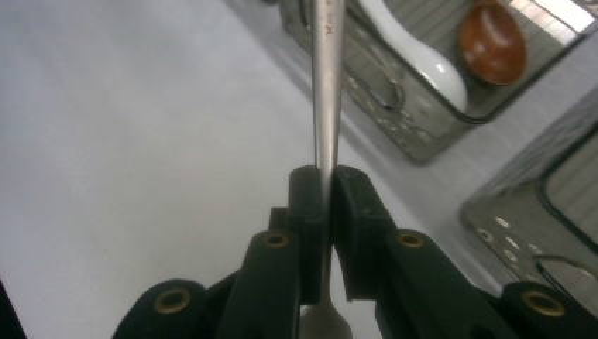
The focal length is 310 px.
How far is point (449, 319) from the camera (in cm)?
4.6
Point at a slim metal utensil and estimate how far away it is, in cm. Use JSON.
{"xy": [325, 324], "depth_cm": 9.0}
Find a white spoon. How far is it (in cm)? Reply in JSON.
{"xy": [436, 69], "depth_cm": 19.4}
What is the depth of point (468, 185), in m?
0.195
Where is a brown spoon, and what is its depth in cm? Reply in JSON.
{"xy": [491, 37], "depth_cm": 19.5}
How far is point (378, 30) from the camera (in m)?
0.217
